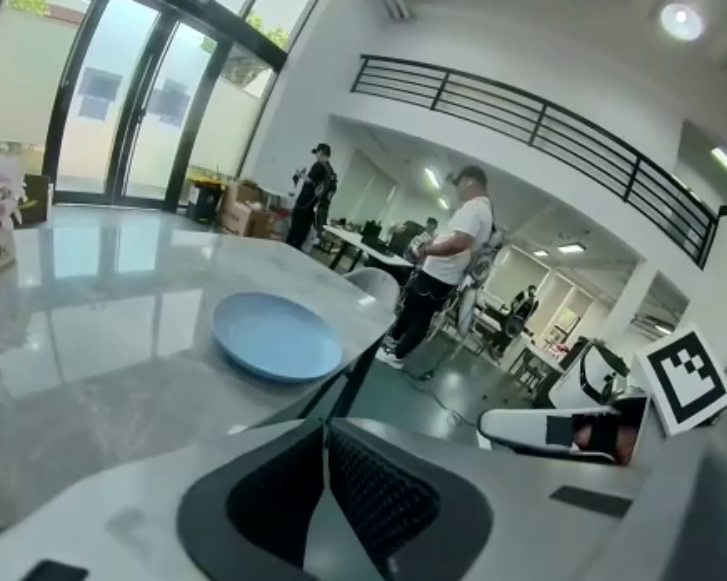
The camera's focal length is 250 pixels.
Give a pixel on a blue plate, and its distance along the optical axis in centimetres. Answer 'n/a' if you can't see it.
(275, 336), 45.9 centimeters
